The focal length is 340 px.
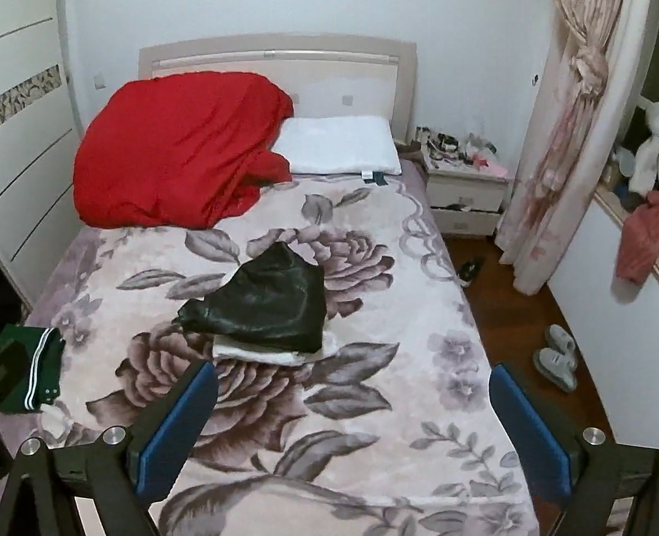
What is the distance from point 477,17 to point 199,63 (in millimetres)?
1289

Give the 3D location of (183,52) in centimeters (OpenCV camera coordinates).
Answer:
(-70.2, -99.0, 128.4)

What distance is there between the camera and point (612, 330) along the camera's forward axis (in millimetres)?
1120

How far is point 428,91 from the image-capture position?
1432 millimetres

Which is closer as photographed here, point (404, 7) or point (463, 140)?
point (404, 7)

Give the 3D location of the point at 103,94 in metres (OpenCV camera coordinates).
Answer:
(-1.218, -0.900, 1.370)

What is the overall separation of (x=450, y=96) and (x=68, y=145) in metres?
1.883

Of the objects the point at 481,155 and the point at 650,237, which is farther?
the point at 481,155

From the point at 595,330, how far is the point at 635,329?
261 millimetres

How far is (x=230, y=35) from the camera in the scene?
1247 millimetres

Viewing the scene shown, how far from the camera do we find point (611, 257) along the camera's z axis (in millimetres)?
1135

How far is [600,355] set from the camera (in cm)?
118.4

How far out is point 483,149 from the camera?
160.2 cm

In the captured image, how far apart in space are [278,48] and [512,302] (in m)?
1.663

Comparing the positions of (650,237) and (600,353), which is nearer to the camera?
(650,237)

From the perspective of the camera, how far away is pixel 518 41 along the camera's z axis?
119.5 centimetres

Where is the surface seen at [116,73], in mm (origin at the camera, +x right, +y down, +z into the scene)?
(-1107, -970, 1309)

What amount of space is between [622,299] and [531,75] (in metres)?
1.156

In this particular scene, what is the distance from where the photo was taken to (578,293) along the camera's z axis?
4.476 feet

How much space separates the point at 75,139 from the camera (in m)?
1.290

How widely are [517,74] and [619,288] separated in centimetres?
112.4
